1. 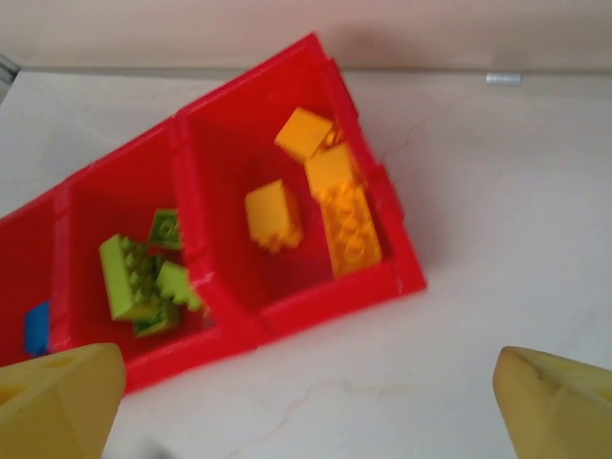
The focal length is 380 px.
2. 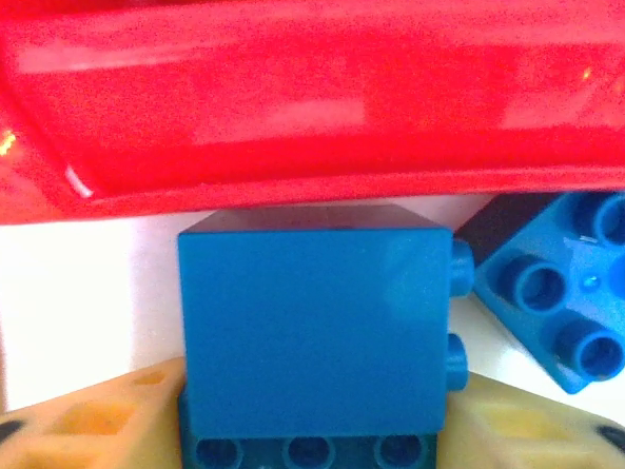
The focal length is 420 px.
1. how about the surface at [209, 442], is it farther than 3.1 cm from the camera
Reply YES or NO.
YES
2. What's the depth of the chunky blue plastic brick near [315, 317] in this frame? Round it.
Around 6 cm
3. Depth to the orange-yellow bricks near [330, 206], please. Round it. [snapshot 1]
Around 27 cm
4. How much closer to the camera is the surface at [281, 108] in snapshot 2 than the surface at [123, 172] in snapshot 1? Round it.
26 cm
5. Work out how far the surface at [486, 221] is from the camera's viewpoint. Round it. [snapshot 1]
Around 25 cm
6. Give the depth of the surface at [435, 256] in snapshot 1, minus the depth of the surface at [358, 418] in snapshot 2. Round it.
19 cm
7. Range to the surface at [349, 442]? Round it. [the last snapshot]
Around 7 cm
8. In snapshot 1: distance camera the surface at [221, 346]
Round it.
Around 25 cm
